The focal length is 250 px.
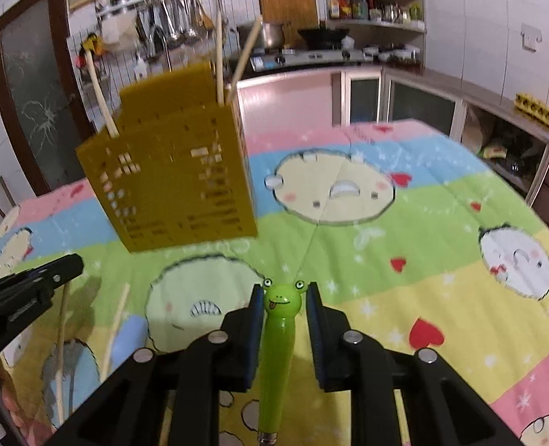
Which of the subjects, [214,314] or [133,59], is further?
[133,59]

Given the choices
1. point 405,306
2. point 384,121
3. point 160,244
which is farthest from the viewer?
point 384,121

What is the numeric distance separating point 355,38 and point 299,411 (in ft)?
7.108

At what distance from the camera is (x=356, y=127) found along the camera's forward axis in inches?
15.35

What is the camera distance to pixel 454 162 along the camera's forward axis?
27.3cm

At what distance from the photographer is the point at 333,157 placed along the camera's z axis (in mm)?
320

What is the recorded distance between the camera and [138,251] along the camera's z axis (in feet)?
0.803

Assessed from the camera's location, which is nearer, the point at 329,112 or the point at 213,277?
the point at 213,277

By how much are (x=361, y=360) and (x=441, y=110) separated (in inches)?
54.71

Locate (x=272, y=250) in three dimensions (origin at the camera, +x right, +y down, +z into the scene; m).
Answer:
(-0.001, 0.025, 0.224)

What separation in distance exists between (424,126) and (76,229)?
604 millimetres

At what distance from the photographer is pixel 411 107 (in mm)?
1164

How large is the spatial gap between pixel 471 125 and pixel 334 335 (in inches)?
54.21

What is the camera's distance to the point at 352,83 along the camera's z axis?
3.869 feet

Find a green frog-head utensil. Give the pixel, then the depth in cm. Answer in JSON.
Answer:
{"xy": [281, 324], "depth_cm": 10.6}

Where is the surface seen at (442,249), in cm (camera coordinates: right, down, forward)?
(14.9, 2.4, 18.5)

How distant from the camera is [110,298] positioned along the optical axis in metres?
0.199

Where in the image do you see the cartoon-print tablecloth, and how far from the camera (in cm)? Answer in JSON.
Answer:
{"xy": [424, 250], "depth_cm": 18.9}

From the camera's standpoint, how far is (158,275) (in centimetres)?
21.4
